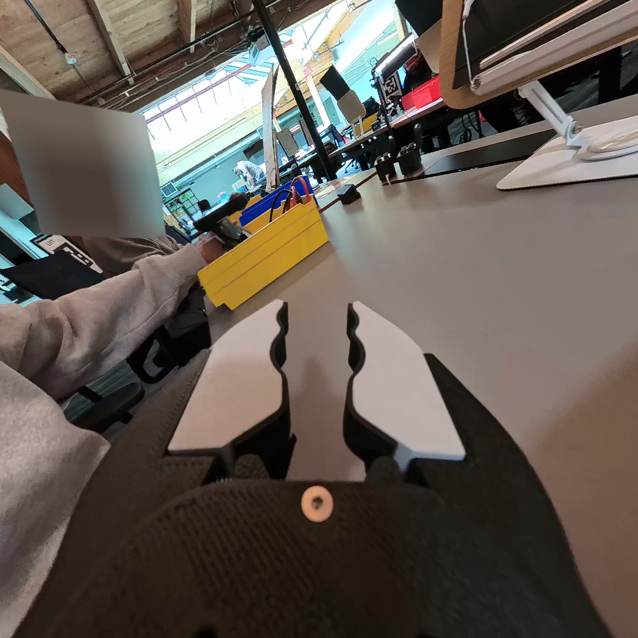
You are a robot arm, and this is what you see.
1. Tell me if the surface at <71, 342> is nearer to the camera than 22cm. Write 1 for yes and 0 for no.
0
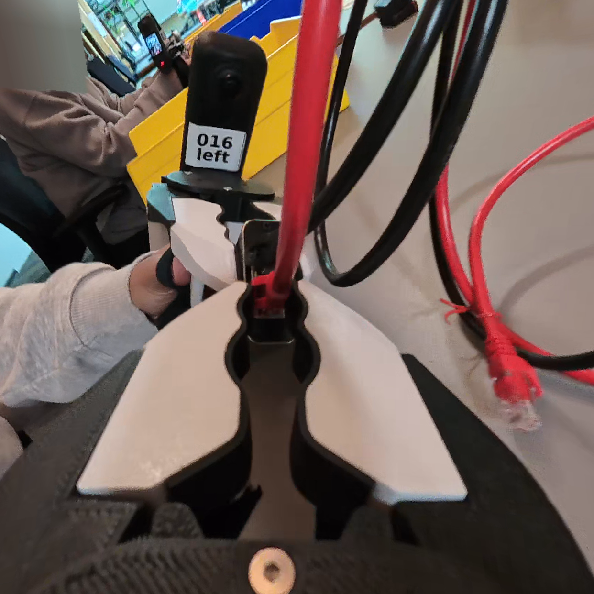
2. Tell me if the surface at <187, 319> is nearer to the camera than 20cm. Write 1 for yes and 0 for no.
1
